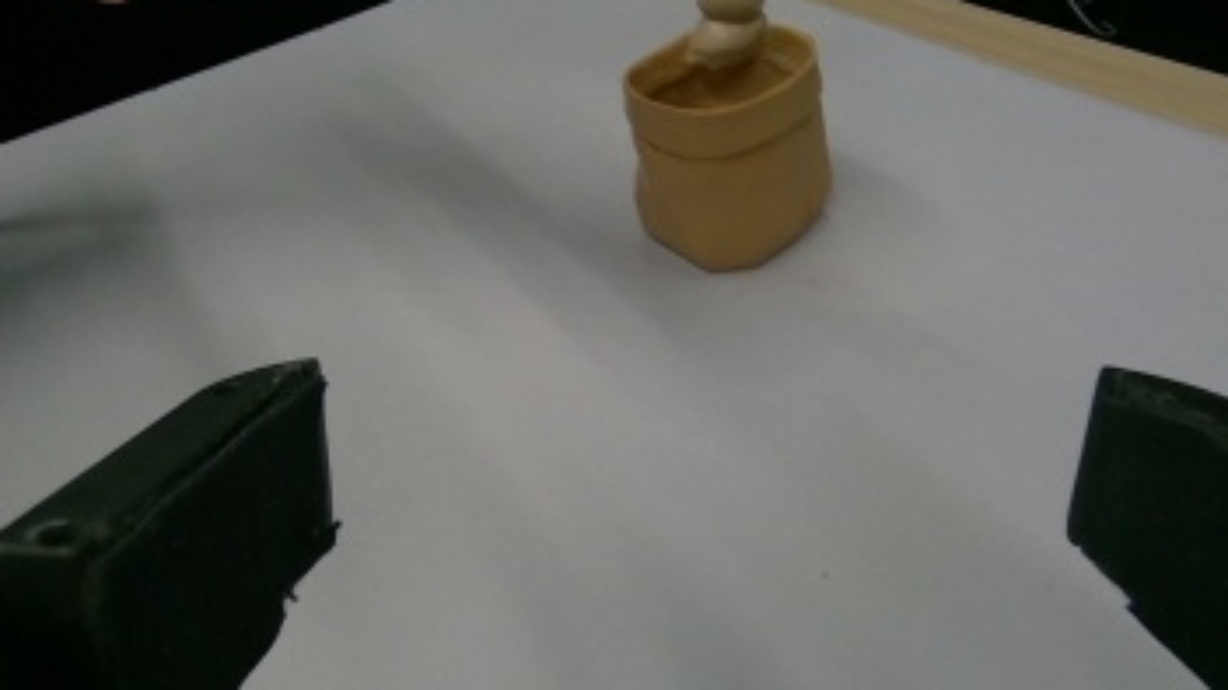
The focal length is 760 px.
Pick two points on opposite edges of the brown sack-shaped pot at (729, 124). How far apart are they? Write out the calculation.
True size ≈ 7.2 cm
Edges: (643, 160), (824, 139)
Apparent size = √((824 - 643)² + (160 - 139)²) = 182 px
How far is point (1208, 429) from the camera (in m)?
0.07
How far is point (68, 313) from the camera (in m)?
0.37
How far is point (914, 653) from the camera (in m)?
0.20
